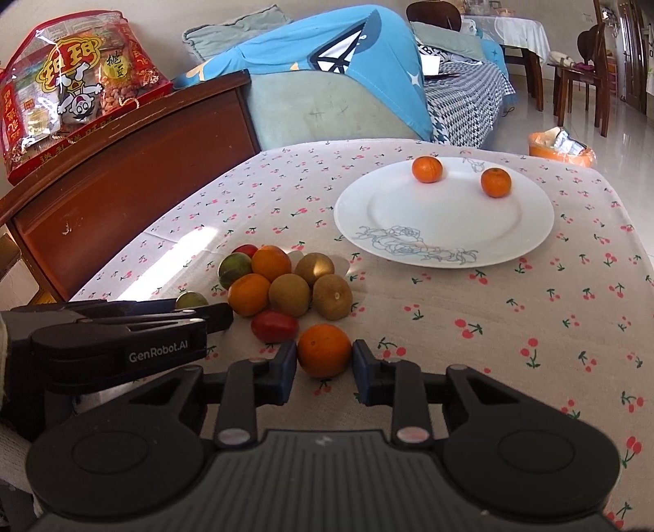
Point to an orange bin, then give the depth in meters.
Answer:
(560, 147), 0.530 meters

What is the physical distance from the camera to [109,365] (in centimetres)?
9.4

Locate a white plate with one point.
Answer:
(408, 213)

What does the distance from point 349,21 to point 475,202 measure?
0.32 meters

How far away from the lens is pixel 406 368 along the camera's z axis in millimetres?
90

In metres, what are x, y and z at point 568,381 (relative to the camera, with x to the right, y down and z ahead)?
(0.132, 0.057, 0.116)

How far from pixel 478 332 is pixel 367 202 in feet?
0.57

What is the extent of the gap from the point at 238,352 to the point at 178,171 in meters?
0.36

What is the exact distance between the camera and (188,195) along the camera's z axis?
1.490 feet

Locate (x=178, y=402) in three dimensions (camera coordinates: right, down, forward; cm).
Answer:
(-3.6, 3.2, 6.6)

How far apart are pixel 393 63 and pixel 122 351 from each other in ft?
1.44

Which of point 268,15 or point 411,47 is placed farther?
point 268,15

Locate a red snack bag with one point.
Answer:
[77, 94]

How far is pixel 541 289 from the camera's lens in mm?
168

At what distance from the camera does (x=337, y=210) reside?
278 millimetres

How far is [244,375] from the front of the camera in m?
0.08

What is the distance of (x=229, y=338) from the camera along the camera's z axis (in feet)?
0.67

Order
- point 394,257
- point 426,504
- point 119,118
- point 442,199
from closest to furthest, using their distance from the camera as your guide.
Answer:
point 426,504
point 394,257
point 442,199
point 119,118

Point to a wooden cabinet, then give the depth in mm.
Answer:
(135, 172), 367 mm

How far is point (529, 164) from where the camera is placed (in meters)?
0.30

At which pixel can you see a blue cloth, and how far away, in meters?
(335, 61), 0.371 meters

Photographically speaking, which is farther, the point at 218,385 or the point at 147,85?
the point at 147,85
